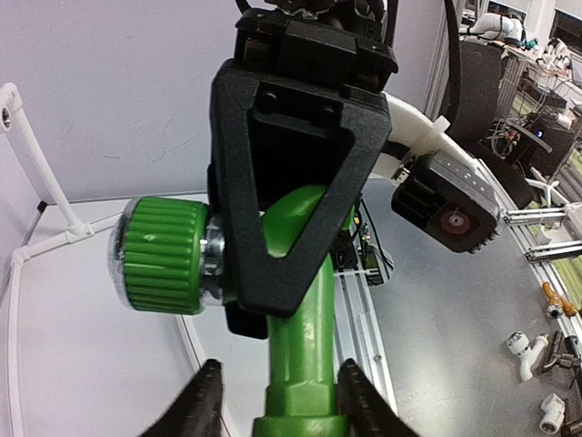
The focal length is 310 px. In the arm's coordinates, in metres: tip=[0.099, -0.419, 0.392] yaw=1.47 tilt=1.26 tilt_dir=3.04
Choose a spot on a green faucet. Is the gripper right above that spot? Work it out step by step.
Green faucet: at (309, 364)
Spot straight below the gripper: (284, 369)
Error right in the image ≈ 0.007 m
Error up in the image ≈ -0.006 m
Image right, in the arm's axes = (cos(yaw), sin(yaw)) = (cos(1.47), sin(1.47)) = (0.101, 0.995)
Image up, in the arm's axes = (-sin(yaw), cos(yaw)) = (-0.995, 0.101)
Move = error right × image right + error up × image up = 0.007 × (0.101, 0.995) + (-0.006) × (-0.995, 0.101) = (0.007, 0.006) m
Target = tip + move = (0.099, -0.419) + (0.007, 0.006) = (0.106, -0.413) m
Distance to move = √(0.007² + 0.006²) = 0.009 m
Lined up (within 0.02 m)? 0.009 < 0.02, so yes
